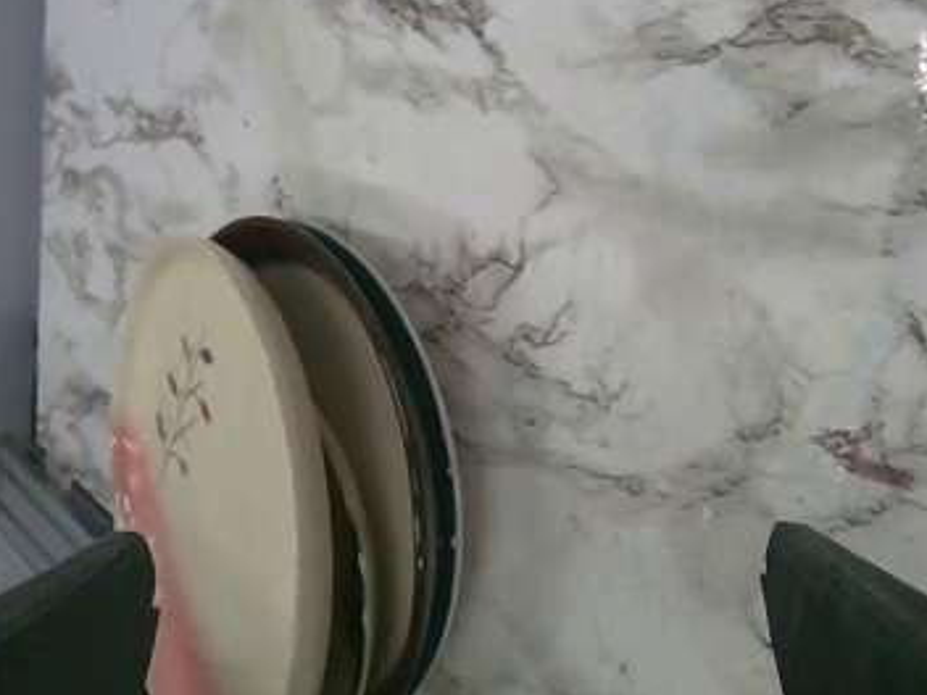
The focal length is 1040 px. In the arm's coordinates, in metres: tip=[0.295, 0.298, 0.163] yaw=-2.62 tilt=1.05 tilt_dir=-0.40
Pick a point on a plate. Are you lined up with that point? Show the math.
Plate: pixel (219, 477)
Spot straight below the gripper: (911, 445)
Gap right in the picture ≈ -0.227 m
Gap up in the picture ≈ -0.026 m
Picture right, in the arm's axes = (cos(yaw), sin(yaw)) = (cos(-2.62), sin(-2.62)) = (-0.867, -0.498)
Picture up, in the arm's axes = (-sin(yaw), cos(yaw)) = (0.498, -0.867)
Move = gap right × picture right + gap up × picture up = -0.227 × (-0.867, -0.498) + (-0.026) × (0.498, -0.867) = (0.184, 0.136) m
Target = tip + move = (0.295, 0.298) + (0.184, 0.136) = (0.479, 0.434) m
Distance to move = √(0.184² + 0.136²) = 0.229 m
Lined up (within 0.02 m)? 0.229 ≥ 0.02, so no
